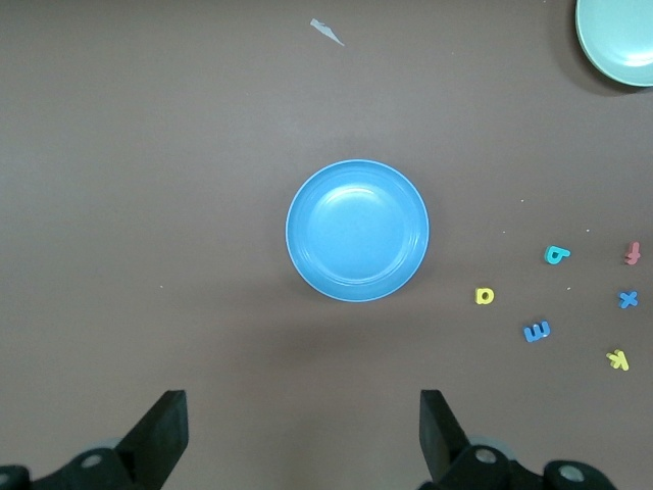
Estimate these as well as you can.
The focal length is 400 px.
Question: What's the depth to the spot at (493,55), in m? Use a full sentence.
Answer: The spot at (493,55) is at a depth of 0.535 meters.

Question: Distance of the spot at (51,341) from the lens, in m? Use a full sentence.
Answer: The spot at (51,341) is at a depth of 0.593 meters.

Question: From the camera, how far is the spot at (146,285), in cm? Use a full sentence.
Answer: Relative to the camera, the spot at (146,285) sits at a depth of 58.0 centimeters.

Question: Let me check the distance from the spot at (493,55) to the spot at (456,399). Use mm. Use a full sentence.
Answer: The vector from the spot at (493,55) to the spot at (456,399) has a length of 502 millimeters.

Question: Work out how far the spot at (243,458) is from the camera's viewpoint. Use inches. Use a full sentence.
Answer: The spot at (243,458) appears at a camera distance of 24.4 inches.

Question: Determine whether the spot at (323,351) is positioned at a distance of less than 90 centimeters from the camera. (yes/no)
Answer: yes

